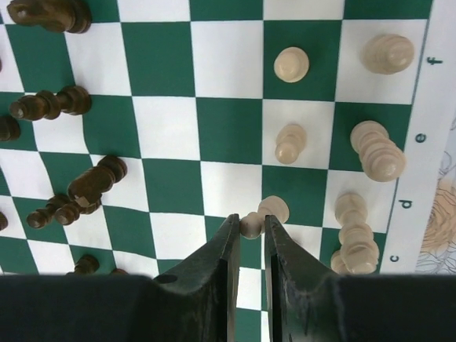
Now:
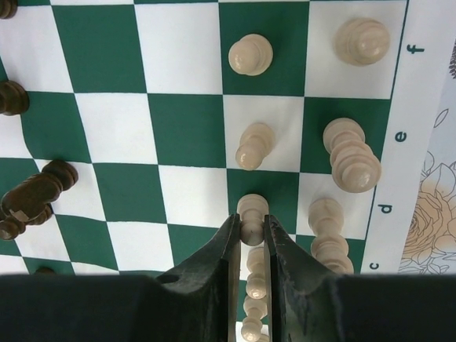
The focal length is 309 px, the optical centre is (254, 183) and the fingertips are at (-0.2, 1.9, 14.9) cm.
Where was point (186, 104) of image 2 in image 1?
[229, 107]
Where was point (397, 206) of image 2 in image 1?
[416, 201]
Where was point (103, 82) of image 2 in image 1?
[158, 87]
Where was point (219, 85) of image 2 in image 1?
[260, 91]
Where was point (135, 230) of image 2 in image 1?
[174, 221]
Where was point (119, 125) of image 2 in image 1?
[169, 124]
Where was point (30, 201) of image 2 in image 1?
[90, 189]
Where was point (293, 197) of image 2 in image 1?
[321, 192]
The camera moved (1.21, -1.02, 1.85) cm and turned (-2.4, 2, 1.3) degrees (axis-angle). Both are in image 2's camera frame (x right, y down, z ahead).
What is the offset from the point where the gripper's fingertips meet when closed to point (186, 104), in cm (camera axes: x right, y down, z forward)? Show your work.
Match in image 1: (229, 107)
Lens distortion: small
Corrected for the turn = (229, 107) rotated by (2.4, -2, -1.3) degrees = (216, 94)
Parallax in x = 216 − 186 = 30 px
Pixels from centre = 216 − 254 = -38 px
Depth = (focal length × move right − pixels from centre × move ahead) / parallax = (309 × 1.21 − (-38) × 1.85) / 30 = (373.89 − (-70.3)) / 30 = 444.19 / 30 = 14.8 cm
Right of the camera = (x − centre x) × depth / focal length = (186 − 254) × 14.8 / 309 = -3.3 cm
Down from the camera = (y − centre y) × depth / focal length = (104 − 183) × 14.8 / 309 = -3.8 cm
From the fingertips = (right, down, depth) − fingertips = (-3.3, -3.8, 14.8) − (-0.2, 1.9, 14.9) = (-3.1, -5.7, -0.1) cm
Between the fingers? no
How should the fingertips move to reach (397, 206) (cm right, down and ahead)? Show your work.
Match in image 1: (416, 201)
Lens distortion: small
Corrected for the turn = (416, 201) rotated by (2.4, -2, -1.3) degrees = (403, 184)
Parallax in y = 184 − 206 = -22 px
Pixels from centre = 184 − 183 = 1 px
Depth = (focal length × move down − pixels from centre × move ahead) / parallax = (309 × (-1.02) − 1 × 1.85) / (-22) = (-315.18 − 1.85) / (-22) = -317.03 / (-22) = 14.4 cm
Right of the camera = (x − centre x) × depth / focal length = (397 − 254) × 14.4 / 309 = 6.7 cm
Down from the camera = (y − centre y) × depth / focal length = (206 − 183) × 14.4 / 309 = 1.1 cm
From the fingertips = (right, down, depth) − fingertips = (6.7, 1.1, 14.4) − (-0.2, 1.9, 14.9) = (6.9, -0.8, -0.5) cm
Between the fingers? no
